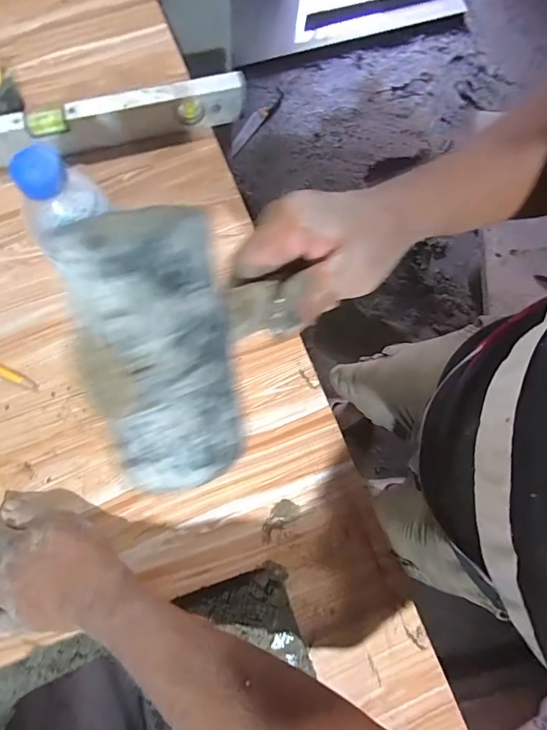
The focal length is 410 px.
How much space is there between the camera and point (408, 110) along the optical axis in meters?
1.840

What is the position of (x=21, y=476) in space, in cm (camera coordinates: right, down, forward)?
(-25.9, 11.4, 38.9)

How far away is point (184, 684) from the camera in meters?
0.269

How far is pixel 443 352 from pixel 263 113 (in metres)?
1.572

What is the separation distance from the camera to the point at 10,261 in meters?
0.441

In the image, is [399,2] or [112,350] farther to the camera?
[399,2]

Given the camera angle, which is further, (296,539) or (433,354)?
(433,354)

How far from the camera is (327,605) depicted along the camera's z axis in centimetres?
39.1

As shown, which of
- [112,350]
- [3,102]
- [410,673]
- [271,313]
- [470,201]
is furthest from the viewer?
[3,102]

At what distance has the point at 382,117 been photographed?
1.812 m

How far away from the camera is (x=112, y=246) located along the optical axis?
5.23 inches

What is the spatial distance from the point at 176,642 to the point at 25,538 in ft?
0.540

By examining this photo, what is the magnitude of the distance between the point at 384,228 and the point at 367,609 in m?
0.342

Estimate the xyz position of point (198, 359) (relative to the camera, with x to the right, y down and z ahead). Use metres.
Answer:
(-0.030, -0.002, 0.153)

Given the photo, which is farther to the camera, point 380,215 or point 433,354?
point 433,354

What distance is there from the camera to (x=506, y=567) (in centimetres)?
29.0

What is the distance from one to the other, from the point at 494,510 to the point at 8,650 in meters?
0.433

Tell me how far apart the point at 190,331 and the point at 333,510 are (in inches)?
12.48

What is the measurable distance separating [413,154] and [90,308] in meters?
1.769

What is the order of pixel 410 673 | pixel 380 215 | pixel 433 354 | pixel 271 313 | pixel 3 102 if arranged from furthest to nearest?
pixel 433 354, pixel 3 102, pixel 410 673, pixel 380 215, pixel 271 313

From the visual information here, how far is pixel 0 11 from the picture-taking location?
0.540 meters

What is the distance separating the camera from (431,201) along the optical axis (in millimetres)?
275

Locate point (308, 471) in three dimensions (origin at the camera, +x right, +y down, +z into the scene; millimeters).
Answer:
(31, 107, 420)
